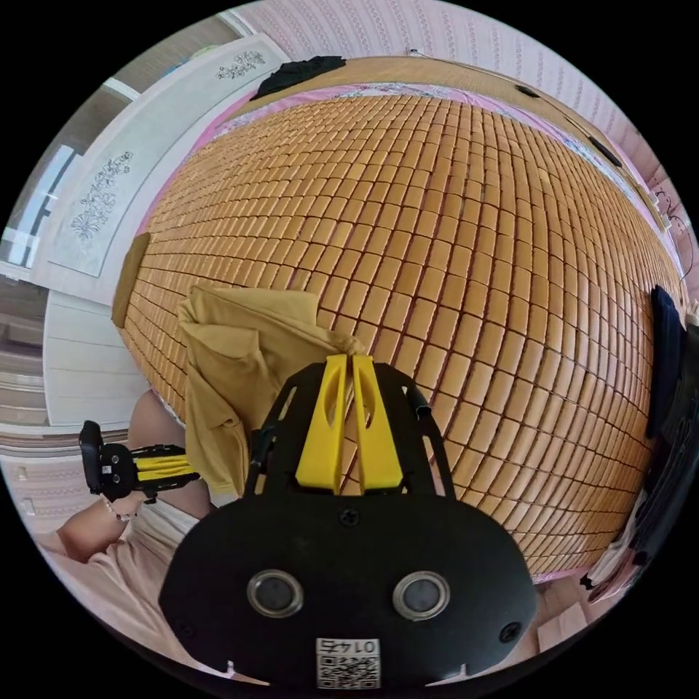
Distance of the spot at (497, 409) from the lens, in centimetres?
approx. 15.8 centimetres
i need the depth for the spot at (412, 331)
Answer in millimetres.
approx. 186 millimetres
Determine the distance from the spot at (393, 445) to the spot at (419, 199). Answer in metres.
approx. 0.264 metres
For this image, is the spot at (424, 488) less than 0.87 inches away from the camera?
nope
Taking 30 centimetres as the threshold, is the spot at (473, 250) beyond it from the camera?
nope
